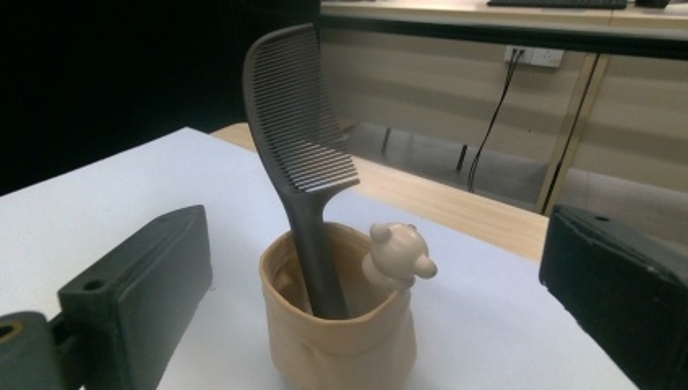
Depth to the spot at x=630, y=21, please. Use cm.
92.4 cm.
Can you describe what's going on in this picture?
A dark comb stands in a tan, pot-like holder with a small animal figure on its rim, on a white surface. Dark gripper fingers reach in from the left and right edges. Behind them are a light wood edge, pale panels and a power outlet with a black cable hanging down.
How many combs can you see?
There is one comb.
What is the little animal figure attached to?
The rim of the tan holder
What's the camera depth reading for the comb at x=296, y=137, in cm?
20.5 cm.
